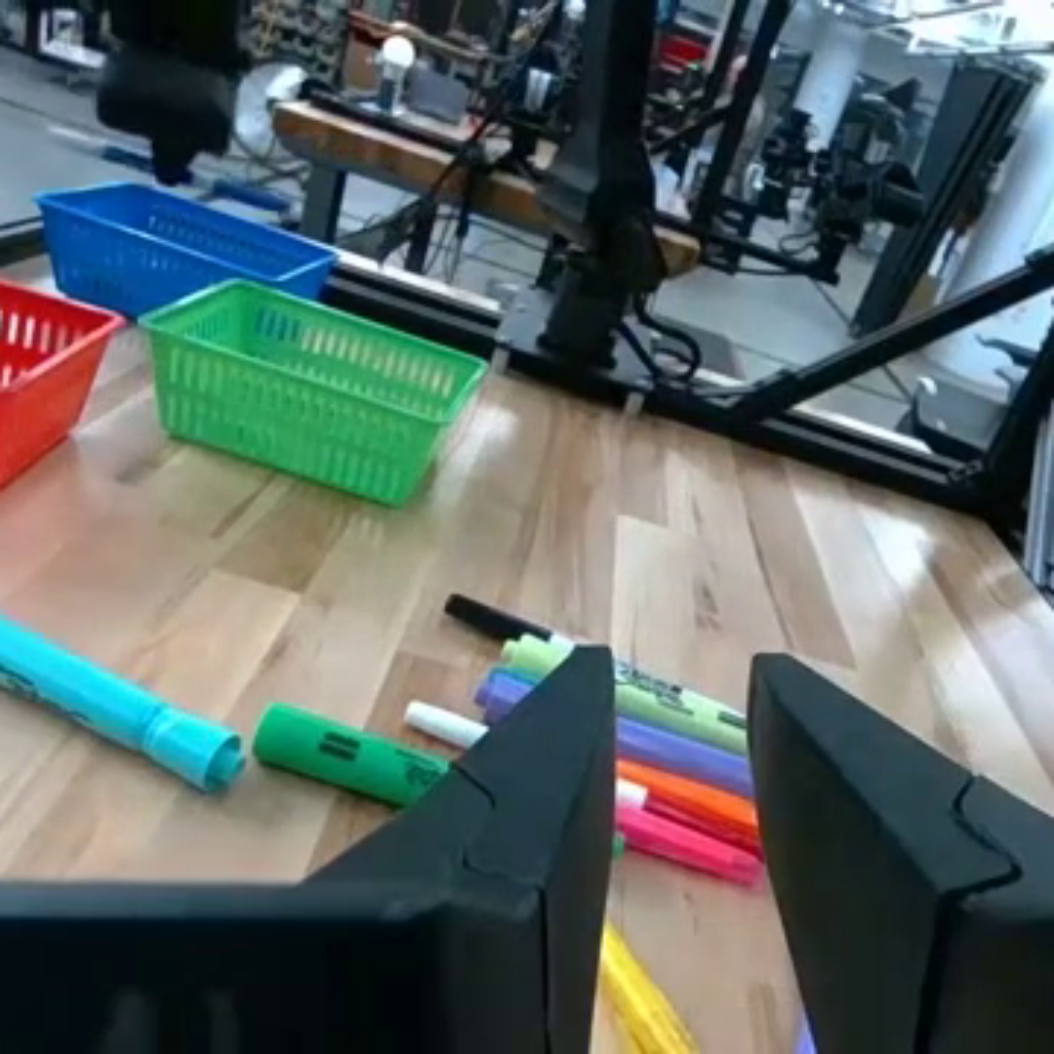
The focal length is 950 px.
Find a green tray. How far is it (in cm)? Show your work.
Position in the image: (303, 390)
Opposite edges: (153, 341), (444, 433)
Apparent size = sqrt((444 - 153)^2 + (433 - 341)^2) = 305 px
Physical size ≈ 14.3 cm
Distance from the camera = focal length * physical size / apparent size = 950 * 14.3 / 305 = 44.5 cm
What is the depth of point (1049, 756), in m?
0.482
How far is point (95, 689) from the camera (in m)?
0.294
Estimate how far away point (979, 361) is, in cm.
81.9
